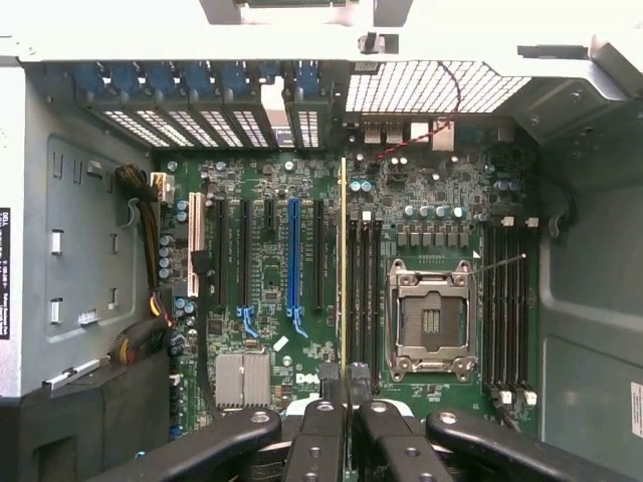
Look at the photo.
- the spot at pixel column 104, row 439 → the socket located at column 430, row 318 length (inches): 9.6
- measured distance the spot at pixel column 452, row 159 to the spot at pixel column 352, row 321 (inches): 6.3
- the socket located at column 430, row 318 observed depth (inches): 13.0
